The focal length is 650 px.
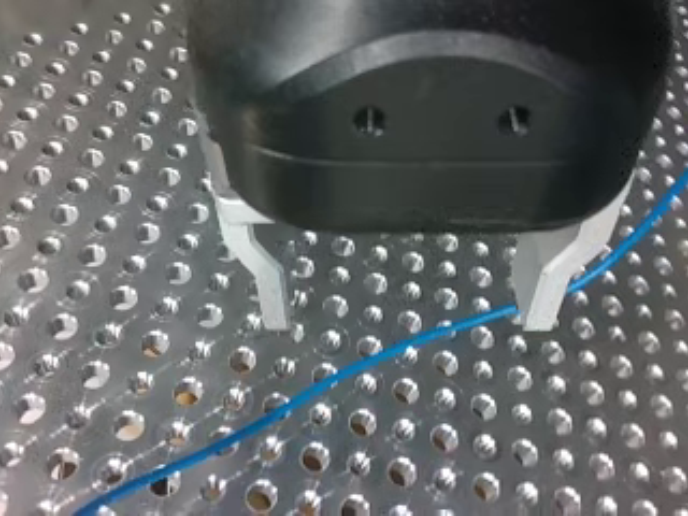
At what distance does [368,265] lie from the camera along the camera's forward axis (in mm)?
250

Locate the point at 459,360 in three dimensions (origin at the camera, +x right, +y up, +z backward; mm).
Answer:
(42, -37, -234)

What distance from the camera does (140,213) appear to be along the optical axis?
0.241 meters

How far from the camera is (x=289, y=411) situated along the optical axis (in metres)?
0.207

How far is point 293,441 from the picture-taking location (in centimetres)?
20.4

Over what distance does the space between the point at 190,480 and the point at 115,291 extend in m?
0.069

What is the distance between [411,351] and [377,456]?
0.136ft

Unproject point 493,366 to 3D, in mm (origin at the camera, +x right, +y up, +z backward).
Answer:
(55, -40, -236)

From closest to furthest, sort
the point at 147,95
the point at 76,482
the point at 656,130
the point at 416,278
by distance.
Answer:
the point at 76,482 → the point at 416,278 → the point at 147,95 → the point at 656,130

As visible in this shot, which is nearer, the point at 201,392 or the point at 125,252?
the point at 201,392

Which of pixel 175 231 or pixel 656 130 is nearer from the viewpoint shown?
pixel 175 231

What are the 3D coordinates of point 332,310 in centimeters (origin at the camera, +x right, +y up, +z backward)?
(-0.4, -1.9, -23.5)

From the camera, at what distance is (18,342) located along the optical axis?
0.203m

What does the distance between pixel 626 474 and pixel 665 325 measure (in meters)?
0.072

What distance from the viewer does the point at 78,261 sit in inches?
8.80

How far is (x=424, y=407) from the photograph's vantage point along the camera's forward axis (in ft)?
0.724

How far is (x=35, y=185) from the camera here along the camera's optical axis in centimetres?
23.7

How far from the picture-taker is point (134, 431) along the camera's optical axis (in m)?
0.195

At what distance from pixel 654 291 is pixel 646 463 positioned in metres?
0.080

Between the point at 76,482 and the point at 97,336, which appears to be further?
the point at 97,336

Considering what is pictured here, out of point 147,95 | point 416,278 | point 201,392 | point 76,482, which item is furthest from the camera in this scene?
point 147,95

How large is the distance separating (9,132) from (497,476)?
0.214 m
